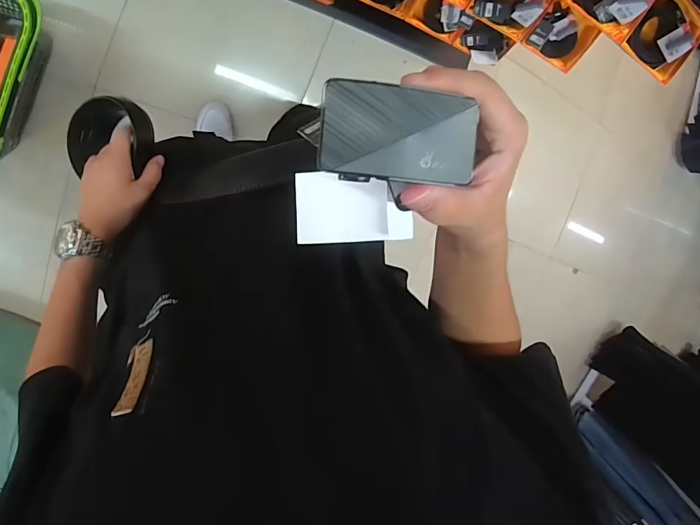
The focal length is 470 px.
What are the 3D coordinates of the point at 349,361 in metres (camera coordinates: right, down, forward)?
(0.001, 0.111, 0.523)

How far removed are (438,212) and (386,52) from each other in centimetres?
136.4

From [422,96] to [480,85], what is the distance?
34 mm

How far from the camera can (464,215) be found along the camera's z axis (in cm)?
22.0

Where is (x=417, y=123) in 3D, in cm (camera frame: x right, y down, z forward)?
(2.9, -5.7, 19.1)

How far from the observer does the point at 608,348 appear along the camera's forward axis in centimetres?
225.2

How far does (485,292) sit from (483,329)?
0.053 meters

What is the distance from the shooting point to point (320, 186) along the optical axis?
29.1cm

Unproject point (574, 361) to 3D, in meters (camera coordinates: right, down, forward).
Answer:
(1.195, 0.546, 2.263)

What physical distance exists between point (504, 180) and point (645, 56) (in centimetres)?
65.2

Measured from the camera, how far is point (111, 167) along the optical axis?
0.443 metres

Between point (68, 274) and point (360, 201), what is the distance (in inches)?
12.26

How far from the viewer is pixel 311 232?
0.961 feet

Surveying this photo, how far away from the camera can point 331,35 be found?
4.478 feet

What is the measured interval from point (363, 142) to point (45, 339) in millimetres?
384

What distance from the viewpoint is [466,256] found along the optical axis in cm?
31.9

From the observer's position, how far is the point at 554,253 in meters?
1.924

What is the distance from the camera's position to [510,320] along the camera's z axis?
0.402 m
